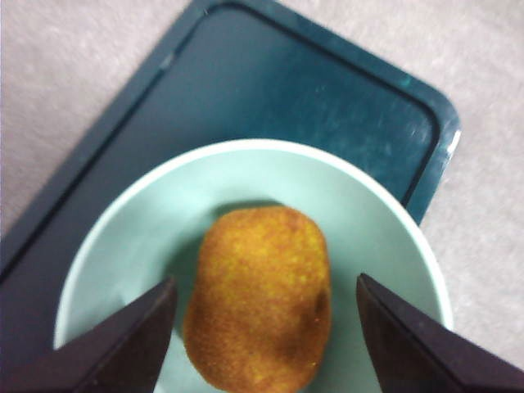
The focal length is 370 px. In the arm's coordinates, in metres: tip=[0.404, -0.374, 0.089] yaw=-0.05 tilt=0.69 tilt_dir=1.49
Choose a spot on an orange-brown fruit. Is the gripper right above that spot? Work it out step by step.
Orange-brown fruit: at (260, 295)
Where the gripper would land: (270, 287)
Gap right in the image: about -0.004 m
Gap up in the image: about -0.002 m
Image right, in the arm's axes = (cos(yaw), sin(yaw)) = (cos(-0.05), sin(-0.05)) = (0.999, -0.050)
Image up, in the arm's axes = (-sin(yaw), cos(yaw)) = (0.050, 0.999)
Move = gap right * image right + gap up * image up = -0.004 * (0.999, -0.050) + (-0.002) * (0.050, 0.999) = (-0.004, -0.002) m
Target = tip + move = (0.404, -0.374) + (-0.004, -0.002) = (0.400, -0.376) m
Length of the move = sqrt((-0.004)^2 + (-0.002)^2) = 0.004 m
Lined up (within 0.02 m)? 0.004 < 0.02, so yes
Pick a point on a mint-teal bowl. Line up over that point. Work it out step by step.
Mint-teal bowl: at (377, 205)
Where the gripper would land: (270, 287)
Gap right in the image: about 0.038 m
Gap up in the image: about 0.028 m
Image right, in the arm's axes = (cos(yaw), sin(yaw)) = (cos(-0.05), sin(-0.05)) = (0.999, -0.050)
Image up, in the arm's axes = (-sin(yaw), cos(yaw)) = (0.050, 0.999)
Move = gap right * image right + gap up * image up = 0.038 * (0.999, -0.050) + 0.028 * (0.050, 0.999) = (0.039, 0.026) m
Target = tip + move = (0.404, -0.374) + (0.039, 0.026) = (0.443, -0.348) m
Length of the move = sqrt(0.039^2 + 0.026^2) = 0.047 m
Lined up before moving (within 0.02 m)? 0.047 >= 0.02, so no
